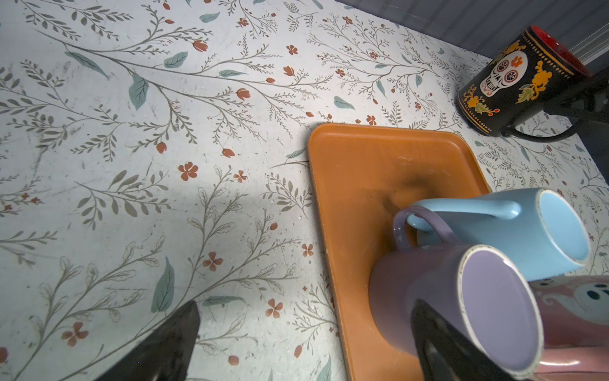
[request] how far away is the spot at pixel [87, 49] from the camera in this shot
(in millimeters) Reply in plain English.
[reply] The spot at pixel [87, 49] has a depth from the camera of 203 millimeters.
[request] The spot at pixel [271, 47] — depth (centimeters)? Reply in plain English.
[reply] The spot at pixel [271, 47] sits 28.5 centimeters from the camera.
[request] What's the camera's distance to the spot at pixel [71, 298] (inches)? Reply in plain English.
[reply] Relative to the camera, the spot at pixel [71, 298] sits at a depth of 5.6 inches.
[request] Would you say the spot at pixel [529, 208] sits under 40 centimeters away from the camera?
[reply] Yes
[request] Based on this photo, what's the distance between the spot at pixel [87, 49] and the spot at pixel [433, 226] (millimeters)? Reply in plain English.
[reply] In the real scene, the spot at pixel [87, 49] and the spot at pixel [433, 226] are separated by 351 millimeters, point to point.
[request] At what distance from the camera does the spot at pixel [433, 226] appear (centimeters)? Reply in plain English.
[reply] Along the camera's viewing axis, the spot at pixel [433, 226] is 17.8 centimeters out.
